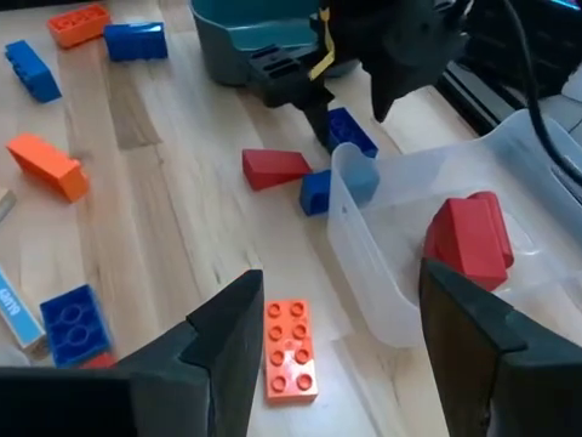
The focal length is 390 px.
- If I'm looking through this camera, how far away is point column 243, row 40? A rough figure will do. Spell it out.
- forty-nine centimetres
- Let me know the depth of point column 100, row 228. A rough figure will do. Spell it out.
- thirty-two centimetres
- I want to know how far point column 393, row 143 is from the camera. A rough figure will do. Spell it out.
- forty-one centimetres
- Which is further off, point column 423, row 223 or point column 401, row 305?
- point column 423, row 223
